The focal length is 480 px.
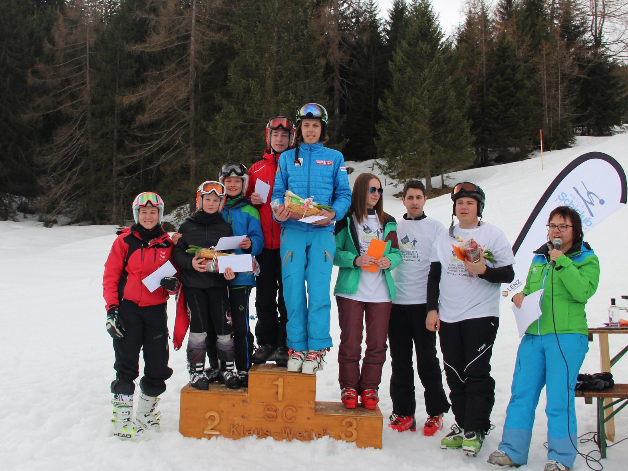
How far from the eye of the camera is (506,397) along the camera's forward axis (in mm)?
4669

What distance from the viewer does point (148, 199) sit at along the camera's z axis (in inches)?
151

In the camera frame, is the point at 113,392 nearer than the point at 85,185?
Yes

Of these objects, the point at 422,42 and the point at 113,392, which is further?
the point at 422,42

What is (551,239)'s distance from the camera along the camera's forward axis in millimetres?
3458

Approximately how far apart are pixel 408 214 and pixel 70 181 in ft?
75.4

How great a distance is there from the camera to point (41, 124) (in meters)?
24.4

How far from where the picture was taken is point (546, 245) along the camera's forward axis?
358 cm

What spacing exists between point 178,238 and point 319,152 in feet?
4.41

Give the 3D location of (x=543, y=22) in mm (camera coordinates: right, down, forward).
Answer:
(14225, -13224, 29600)

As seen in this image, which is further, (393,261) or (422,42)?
(422,42)

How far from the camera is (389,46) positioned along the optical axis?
94.9ft

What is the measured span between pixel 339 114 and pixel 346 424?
25.5 metres

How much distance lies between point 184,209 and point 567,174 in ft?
60.2

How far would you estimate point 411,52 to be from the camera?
834 inches

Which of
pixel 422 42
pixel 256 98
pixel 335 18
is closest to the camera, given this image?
pixel 256 98

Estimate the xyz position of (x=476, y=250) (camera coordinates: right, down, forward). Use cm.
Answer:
(118, 11, 346)

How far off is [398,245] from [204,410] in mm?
2056

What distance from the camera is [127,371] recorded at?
3.68 m

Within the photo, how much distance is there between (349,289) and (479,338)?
3.43 ft

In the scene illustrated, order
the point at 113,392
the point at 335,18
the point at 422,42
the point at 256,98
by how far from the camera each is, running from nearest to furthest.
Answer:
1. the point at 113,392
2. the point at 256,98
3. the point at 422,42
4. the point at 335,18

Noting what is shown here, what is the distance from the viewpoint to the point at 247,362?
3976 millimetres

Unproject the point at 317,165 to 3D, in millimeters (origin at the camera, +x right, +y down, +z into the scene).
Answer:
(27, -558, 3834)
